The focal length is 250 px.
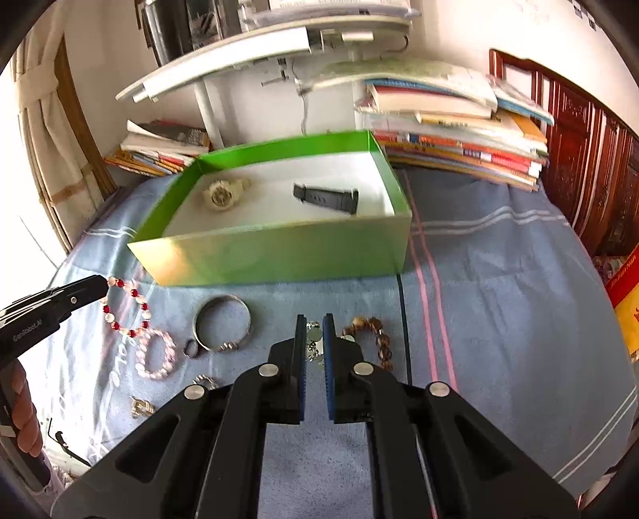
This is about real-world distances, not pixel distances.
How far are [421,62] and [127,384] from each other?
0.589m

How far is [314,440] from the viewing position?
0.140m

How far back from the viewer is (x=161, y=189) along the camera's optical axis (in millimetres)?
451

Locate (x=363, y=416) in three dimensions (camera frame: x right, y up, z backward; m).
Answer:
(0.015, -0.049, -0.065)

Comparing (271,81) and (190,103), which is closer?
(271,81)

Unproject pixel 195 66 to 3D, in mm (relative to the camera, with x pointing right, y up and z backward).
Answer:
(-153, 246, -212)

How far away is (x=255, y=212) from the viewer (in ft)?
1.070

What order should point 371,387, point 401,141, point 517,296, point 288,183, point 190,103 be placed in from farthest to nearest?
1. point 190,103
2. point 288,183
3. point 401,141
4. point 517,296
5. point 371,387

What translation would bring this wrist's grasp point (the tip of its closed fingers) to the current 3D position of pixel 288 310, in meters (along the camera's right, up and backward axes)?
(-0.027, -0.010, -0.091)

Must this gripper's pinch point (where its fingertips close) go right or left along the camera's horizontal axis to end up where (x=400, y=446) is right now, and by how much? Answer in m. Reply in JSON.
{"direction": "right", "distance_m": 0.020}

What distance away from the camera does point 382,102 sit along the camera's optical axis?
0.860ft

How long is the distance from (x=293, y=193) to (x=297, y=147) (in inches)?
2.74

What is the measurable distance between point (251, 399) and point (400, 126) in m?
0.352

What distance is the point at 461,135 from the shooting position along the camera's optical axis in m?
0.271

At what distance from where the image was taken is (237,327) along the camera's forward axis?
0.213m

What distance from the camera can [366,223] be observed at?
18.1cm

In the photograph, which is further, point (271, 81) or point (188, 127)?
point (188, 127)

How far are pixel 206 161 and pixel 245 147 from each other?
0.238 ft

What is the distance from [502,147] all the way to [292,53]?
0.317 m

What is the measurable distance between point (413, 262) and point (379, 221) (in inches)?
3.04

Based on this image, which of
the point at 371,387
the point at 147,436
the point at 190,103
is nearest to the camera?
the point at 147,436

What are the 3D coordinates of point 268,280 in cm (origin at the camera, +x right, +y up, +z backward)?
(-4.7, -2.0, -23.6)

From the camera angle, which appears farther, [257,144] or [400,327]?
[257,144]

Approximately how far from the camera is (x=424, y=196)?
0.300 metres

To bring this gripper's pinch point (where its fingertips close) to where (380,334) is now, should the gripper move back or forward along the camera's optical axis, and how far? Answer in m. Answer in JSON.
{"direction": "forward", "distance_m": 0.059}

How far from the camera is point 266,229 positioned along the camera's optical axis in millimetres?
187

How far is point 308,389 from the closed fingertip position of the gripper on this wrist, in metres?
0.074
